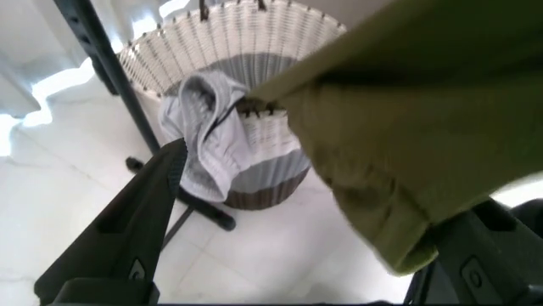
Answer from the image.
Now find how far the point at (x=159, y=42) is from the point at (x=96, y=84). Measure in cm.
Approximately 59.5 centimeters.
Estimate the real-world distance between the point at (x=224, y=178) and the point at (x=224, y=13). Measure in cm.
Approximately 39.4 centimeters.
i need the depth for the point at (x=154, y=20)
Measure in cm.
Approximately 120.1 centimeters.
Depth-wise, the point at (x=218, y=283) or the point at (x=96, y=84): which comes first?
The point at (x=218, y=283).
